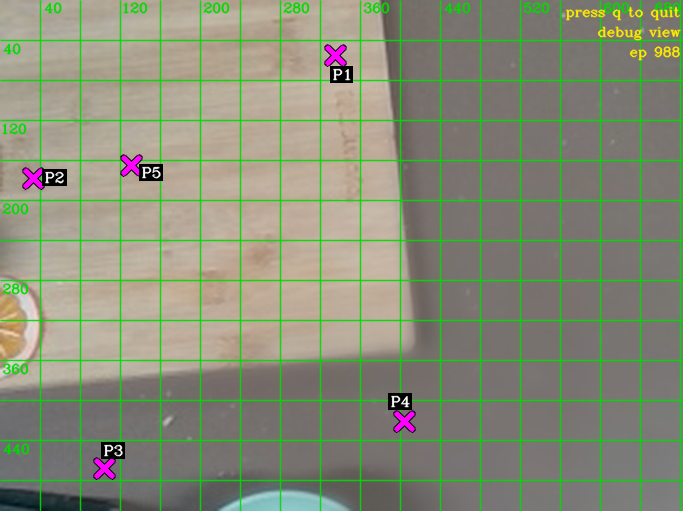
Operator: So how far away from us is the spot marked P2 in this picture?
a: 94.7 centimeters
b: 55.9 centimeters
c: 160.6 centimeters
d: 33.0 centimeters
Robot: b
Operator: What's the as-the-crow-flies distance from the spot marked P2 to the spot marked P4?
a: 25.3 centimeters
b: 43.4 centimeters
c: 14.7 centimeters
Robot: a
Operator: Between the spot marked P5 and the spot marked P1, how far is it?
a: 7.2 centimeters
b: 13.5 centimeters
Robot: b
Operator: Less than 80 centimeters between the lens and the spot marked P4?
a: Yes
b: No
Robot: a
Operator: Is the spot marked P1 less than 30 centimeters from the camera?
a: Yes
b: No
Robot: b
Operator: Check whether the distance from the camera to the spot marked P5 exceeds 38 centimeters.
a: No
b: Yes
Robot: b
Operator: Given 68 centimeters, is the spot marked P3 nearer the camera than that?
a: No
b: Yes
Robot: b
